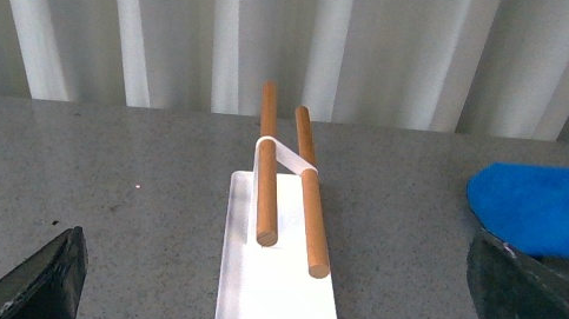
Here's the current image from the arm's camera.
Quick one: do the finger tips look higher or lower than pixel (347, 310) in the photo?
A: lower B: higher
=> B
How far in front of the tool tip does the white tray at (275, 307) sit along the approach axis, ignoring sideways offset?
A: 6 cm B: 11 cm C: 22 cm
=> C
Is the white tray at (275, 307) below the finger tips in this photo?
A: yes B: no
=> A
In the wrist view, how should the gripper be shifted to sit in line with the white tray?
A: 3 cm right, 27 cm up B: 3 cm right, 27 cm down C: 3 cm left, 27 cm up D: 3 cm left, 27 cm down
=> B
